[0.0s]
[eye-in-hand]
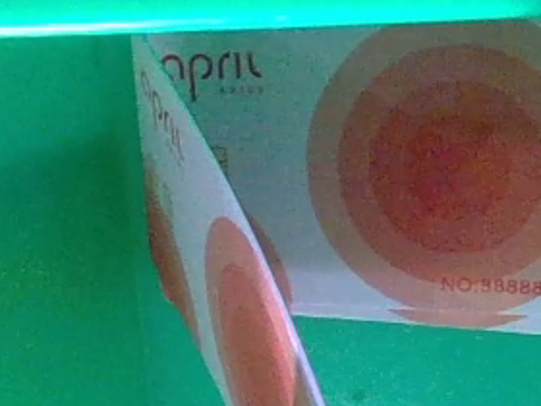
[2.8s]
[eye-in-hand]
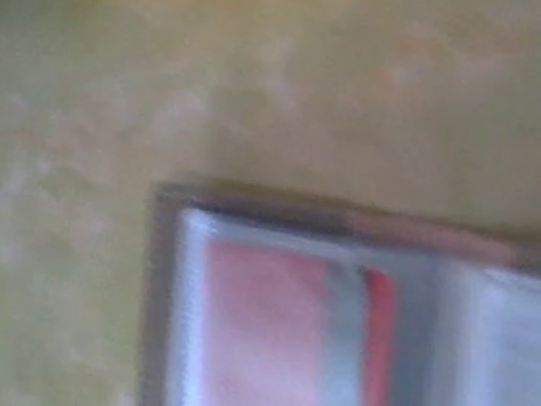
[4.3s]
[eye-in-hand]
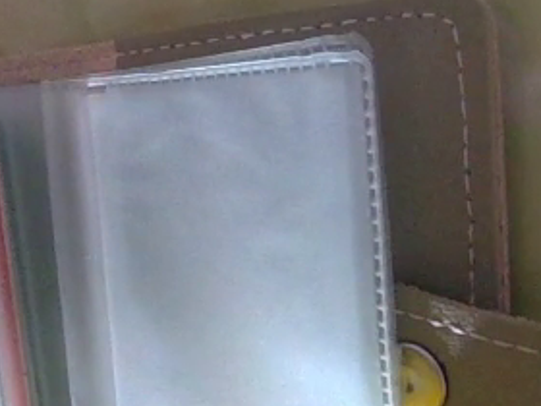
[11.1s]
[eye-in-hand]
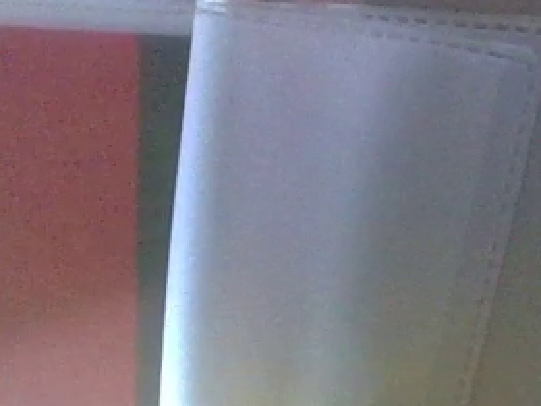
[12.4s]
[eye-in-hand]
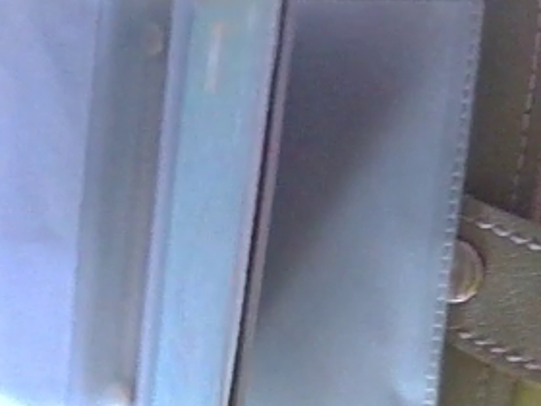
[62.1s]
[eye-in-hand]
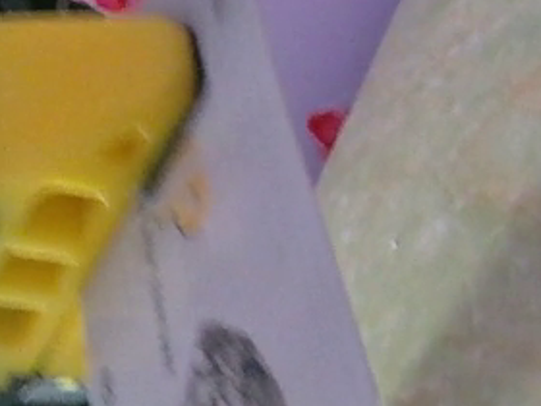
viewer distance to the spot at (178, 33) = 11.2 cm.
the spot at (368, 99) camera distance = 62.3 cm.
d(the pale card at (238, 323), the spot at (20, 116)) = 4.4 cm.
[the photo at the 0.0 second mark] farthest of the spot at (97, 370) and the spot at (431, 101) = The spot at (97, 370).
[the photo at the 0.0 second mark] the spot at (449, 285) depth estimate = 13.8 cm.
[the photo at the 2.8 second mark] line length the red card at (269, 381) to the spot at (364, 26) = 8.9 cm.
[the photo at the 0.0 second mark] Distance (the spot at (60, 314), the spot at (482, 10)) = 10.2 cm.
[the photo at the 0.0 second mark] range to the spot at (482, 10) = 6.4 cm.
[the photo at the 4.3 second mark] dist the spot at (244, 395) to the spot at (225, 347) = 0.7 cm.
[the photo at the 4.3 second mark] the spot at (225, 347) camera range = 10.6 cm.
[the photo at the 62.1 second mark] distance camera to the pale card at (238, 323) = 9.3 cm.
